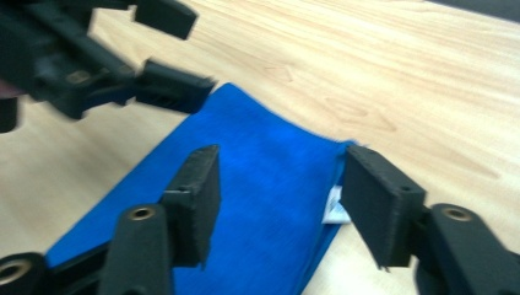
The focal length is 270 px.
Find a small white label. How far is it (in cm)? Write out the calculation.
Position in the image: (332, 208)
Edges: (336, 184), (336, 223)
Size in pixels = 223 - 184 = 39 px
Physical size: about 2.6 cm
Depth = focal length * physical size / size in pixels = 270 * 2.6 / 39 = 18.0 cm
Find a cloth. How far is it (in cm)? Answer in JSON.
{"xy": [264, 178], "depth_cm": 19.6}
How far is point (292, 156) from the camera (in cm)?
20.3
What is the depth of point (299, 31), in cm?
28.8
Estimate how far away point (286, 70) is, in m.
0.257
